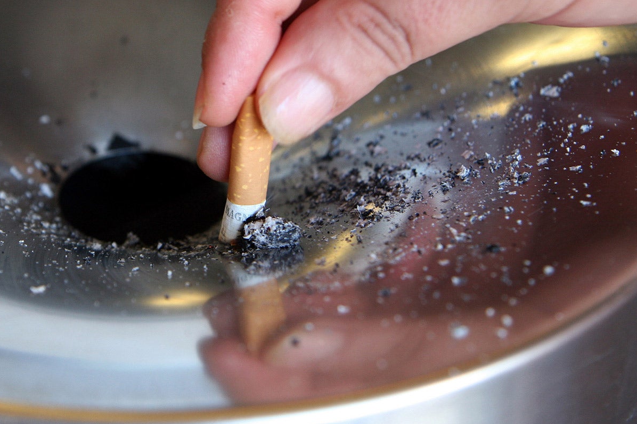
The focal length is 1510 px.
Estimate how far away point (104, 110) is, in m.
0.34
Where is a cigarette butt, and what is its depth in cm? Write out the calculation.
Location: (246, 171)
Edge pixels: (231, 243), (252, 98)
Apparent size = sqrt((252 - 231)**2 + (243 - 98)**2) = 147 px
Real size ~ 2.7 cm
Depth = focal length * real size / apparent size = 1510 * 2.7 / 147 = 27.7 cm
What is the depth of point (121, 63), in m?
0.34
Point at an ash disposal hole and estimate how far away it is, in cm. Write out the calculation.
Location: (140, 197)
Edge pixels: (59, 197), (225, 199)
Apparent size = sqrt((225 - 59)**2 + (199 - 197)**2) = 166 px
Real size ~ 3.5 cm
Depth = focal length * real size / apparent size = 1510 * 3.5 / 166 = 31.8 cm
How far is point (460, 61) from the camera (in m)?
0.31
